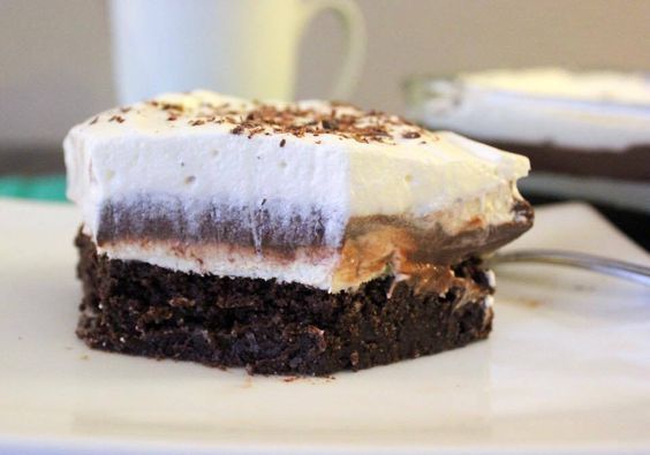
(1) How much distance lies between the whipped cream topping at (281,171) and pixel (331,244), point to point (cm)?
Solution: 1.7 centimeters
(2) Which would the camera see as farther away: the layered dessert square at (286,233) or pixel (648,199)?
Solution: pixel (648,199)
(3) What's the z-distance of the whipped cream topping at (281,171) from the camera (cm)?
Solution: 23.9 centimeters
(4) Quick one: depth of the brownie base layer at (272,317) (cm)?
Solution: 24.4 centimeters
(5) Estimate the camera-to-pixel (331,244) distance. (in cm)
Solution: 23.5 centimeters
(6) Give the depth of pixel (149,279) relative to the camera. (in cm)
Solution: 25.0 centimeters
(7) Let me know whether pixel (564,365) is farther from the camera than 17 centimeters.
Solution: yes
